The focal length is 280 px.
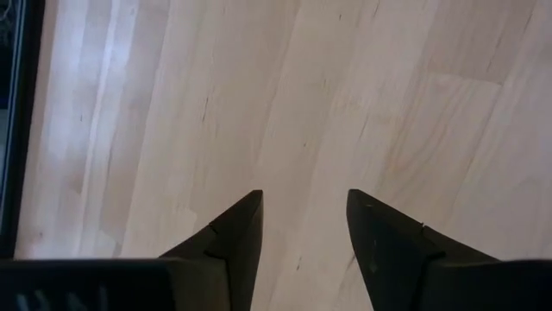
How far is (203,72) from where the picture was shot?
0.835 feet

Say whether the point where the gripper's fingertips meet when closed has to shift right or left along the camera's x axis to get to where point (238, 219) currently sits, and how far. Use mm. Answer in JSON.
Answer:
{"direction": "left", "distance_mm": 21}

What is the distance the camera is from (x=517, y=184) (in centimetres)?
15.4

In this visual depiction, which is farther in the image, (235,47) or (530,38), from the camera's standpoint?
(235,47)

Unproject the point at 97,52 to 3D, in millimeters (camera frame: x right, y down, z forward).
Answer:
(-214, -126, 327)

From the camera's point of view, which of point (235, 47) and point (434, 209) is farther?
point (235, 47)

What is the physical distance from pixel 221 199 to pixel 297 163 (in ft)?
0.267

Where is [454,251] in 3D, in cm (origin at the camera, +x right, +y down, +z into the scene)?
(3.9, 2.0, 6.1)

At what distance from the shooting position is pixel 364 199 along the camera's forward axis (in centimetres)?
9.6

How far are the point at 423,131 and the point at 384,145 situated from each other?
0.025m

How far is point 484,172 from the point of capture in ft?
0.527

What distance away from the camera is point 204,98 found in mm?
255

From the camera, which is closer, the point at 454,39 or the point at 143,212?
the point at 454,39

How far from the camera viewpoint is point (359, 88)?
0.192 m

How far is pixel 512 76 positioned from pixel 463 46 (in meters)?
0.031

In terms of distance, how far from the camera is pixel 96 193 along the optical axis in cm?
33.5

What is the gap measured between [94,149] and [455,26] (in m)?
0.376

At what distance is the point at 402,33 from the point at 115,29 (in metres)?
0.302

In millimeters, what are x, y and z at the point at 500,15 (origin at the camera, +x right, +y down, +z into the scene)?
(125, -80, 155)

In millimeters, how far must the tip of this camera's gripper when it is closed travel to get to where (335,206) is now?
99

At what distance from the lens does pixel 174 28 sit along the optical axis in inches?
10.63

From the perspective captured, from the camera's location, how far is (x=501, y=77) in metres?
0.156

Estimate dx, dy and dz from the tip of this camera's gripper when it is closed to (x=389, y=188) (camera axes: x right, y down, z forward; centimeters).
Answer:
(6.4, 0.1, 7.5)

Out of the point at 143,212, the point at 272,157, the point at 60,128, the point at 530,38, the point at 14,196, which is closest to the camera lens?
the point at 530,38

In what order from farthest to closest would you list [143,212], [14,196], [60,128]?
[14,196]
[60,128]
[143,212]

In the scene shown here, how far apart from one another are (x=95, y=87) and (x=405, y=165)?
349 millimetres

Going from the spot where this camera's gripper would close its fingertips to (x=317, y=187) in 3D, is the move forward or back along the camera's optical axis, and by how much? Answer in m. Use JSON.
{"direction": "forward", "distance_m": 0.098}
